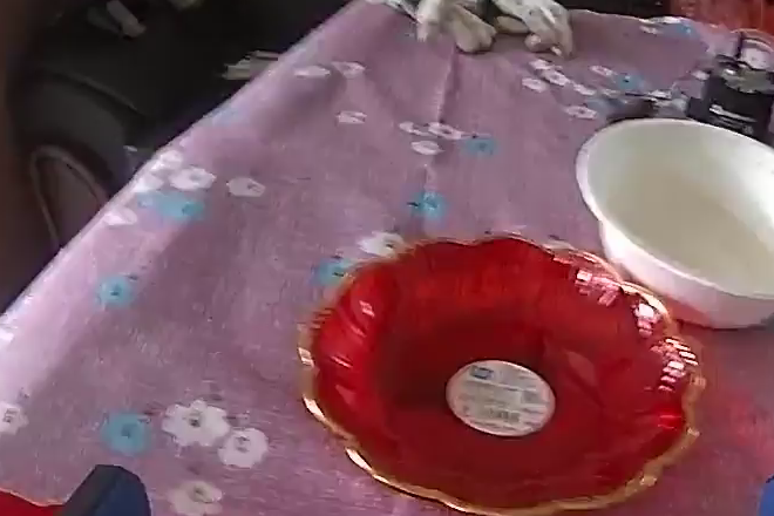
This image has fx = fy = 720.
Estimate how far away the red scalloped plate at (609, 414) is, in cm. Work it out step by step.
Actual span: about 16.2 cm
Edge pixels: (301, 350), (694, 402)
Apparent span = sqrt((694 - 301)^2 + (402 - 350)^2) = 396 px
Depth = focal length * actual span / apparent span = 720 * 16.2 / 396 = 29.5 cm
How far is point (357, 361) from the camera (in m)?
0.306
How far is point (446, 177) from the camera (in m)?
0.453
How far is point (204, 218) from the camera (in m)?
0.385
